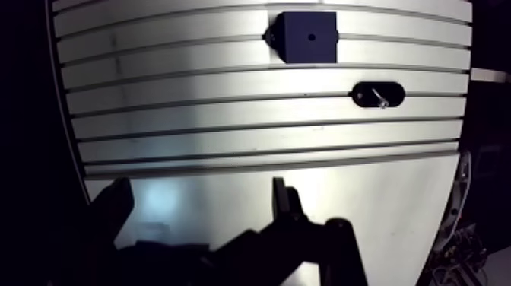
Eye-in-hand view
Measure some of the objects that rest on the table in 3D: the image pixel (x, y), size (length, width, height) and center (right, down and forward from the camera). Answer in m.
1. black square block: [296, 36], [0.090, 0.072, 0.073], [0.069, -0.157, 0.411] m

